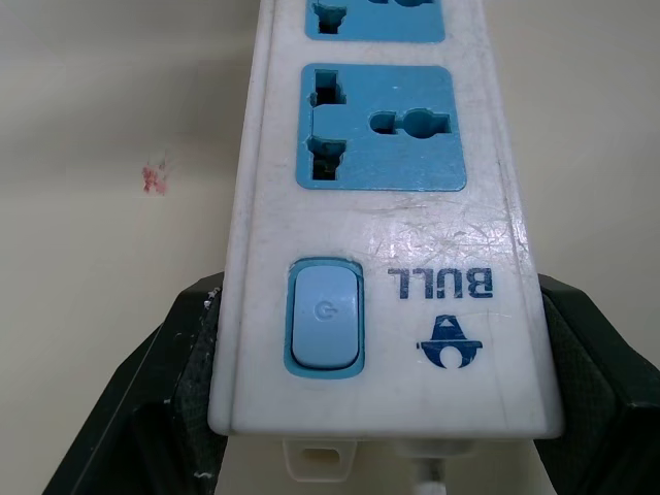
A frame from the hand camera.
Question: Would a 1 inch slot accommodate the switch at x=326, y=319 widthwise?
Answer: Yep

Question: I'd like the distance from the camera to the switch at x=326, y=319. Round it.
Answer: Approx. 3 inches

